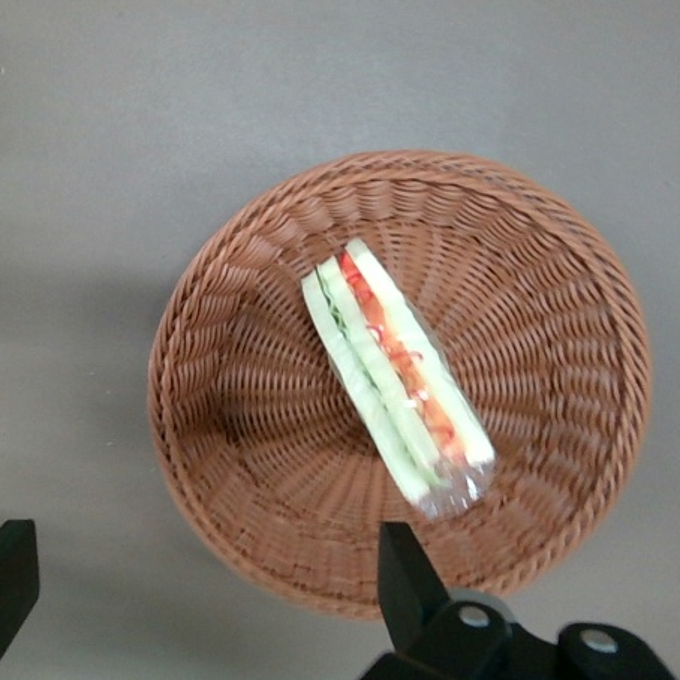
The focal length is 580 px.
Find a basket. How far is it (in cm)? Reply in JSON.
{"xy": [276, 474], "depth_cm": 40.3}
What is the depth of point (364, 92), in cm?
35.8
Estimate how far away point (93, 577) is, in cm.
44.2
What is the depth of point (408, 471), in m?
0.277
